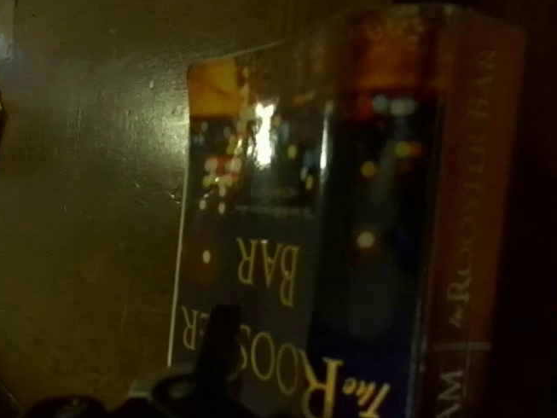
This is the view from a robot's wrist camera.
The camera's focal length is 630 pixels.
Find how much deeper point column 203, row 252 is than point column 494, row 41 in this image. Roughly is fine.
It's 0.06 metres deeper.
I want to know how far point column 443, row 68 is from the camera. Roughly is fine.
That's 0.14 metres.
I want the one farther from the camera, point column 15, row 109 or point column 291, row 294.
I'd go with point column 15, row 109.
Which is the more distant of point column 323, row 60 and point column 174, row 67?
I'd go with point column 174, row 67.
Checking: how far is the book @ column 372, row 243 from my camera right now? Roughly is fine.
The depth is 0.15 metres.
What's the length of the vector from the book @ column 372, row 243 to point column 291, row 294? Roughly is fine.
It's about 0.03 metres.
Could you work out the distance between point column 443, row 68 and point column 203, row 252? Roughly is fine.
approx 0.10 metres
